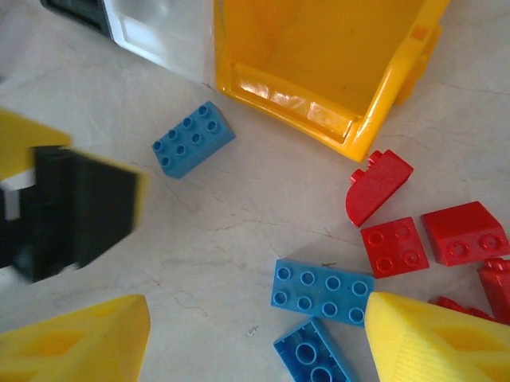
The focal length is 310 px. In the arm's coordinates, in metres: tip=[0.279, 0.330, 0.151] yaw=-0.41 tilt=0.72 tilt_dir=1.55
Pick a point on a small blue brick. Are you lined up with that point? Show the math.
Small blue brick: at (202, 133)
Where the gripper would land if lowered vertically: (313, 279)
Error right in the picture ~ -0.082 m
Error up in the picture ~ 0.111 m
Picture right, in the arm's axes = (cos(yaw), sin(yaw)) = (cos(-0.41), sin(-0.41)) = (0.917, -0.399)
Picture up, in the arm's axes = (-sin(yaw), cos(yaw)) = (0.399, 0.917)
Move = error right * picture right + error up * picture up = -0.082 * (0.917, -0.399) + 0.111 * (0.399, 0.917) = (-0.031, 0.135) m
Goal = tip + move = (0.279, 0.330) + (-0.031, 0.135) = (0.248, 0.465) m
Distance to move = sqrt((-0.031)**2 + 0.135**2) = 0.139 m
Lined up (within 0.02 m)? 0.139 >= 0.02, so no
